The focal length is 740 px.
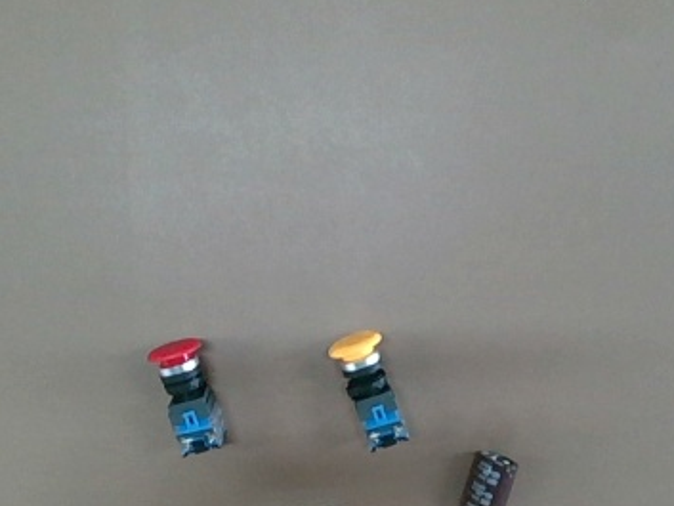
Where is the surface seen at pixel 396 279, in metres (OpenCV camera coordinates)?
(0.043, 0.021, 0.545)

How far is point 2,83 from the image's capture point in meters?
0.532

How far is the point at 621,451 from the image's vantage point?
554 millimetres

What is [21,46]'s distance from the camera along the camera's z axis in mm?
532

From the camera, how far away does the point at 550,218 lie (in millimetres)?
546

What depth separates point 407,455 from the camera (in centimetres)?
55.0

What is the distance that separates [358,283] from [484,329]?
3.94 inches

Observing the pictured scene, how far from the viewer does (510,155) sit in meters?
0.543

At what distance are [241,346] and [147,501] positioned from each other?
14.0 cm

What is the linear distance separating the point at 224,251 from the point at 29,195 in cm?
14.4

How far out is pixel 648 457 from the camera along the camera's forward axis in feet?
1.819

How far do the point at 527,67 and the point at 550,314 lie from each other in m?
0.179

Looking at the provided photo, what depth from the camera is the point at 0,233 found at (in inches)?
21.10

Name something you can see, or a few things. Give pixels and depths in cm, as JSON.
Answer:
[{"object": "red-capped button", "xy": [182, 394], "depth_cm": 51.7}, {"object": "yellow-capped button", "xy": [369, 380], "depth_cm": 51.8}]

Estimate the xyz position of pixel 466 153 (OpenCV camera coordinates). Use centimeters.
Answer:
(9.3, -7.0, 54.2)
